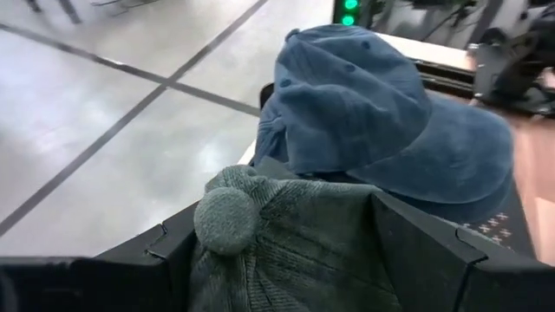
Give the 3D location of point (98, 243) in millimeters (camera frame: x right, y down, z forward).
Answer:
(-845, 400, 1301)

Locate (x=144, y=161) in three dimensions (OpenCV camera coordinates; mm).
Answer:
(-778, 18, 1615)

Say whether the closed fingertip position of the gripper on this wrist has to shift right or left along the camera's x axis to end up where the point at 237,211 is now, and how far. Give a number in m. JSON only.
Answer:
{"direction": "left", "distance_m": 0.022}

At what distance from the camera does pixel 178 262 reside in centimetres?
6.1

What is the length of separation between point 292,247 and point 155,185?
156.9 centimetres

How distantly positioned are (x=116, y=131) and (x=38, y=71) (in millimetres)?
1140

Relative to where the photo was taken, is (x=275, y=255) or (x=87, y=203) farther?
(x=87, y=203)

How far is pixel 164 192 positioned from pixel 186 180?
12.9 centimetres

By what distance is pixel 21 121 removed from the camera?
1.87 m

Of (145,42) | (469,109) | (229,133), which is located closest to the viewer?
(469,109)

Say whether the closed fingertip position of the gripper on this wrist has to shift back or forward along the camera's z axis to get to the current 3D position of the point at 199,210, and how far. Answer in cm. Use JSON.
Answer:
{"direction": "back", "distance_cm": 3.2}

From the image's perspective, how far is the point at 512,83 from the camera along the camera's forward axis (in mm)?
525

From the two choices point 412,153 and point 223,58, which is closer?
point 412,153

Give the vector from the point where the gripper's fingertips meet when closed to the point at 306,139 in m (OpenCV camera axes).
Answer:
(0.010, -0.033, 0.095)

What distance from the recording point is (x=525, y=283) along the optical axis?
48 mm

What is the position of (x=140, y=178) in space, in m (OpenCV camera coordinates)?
(-0.764, 0.112, 1.537)

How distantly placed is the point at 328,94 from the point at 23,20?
3898 mm

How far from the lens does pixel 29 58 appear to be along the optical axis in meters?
2.37

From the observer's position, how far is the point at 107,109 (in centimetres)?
192.7

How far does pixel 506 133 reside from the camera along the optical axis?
25.0 cm

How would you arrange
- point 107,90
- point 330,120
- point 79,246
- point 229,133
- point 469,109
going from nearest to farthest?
1. point 330,120
2. point 469,109
3. point 79,246
4. point 229,133
5. point 107,90

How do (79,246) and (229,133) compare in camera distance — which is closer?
(79,246)

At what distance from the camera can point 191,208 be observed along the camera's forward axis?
86mm

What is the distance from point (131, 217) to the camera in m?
1.39

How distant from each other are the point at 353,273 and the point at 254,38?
2615 mm

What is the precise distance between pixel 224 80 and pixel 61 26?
1965 millimetres

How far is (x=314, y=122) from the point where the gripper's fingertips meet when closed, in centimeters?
11.1
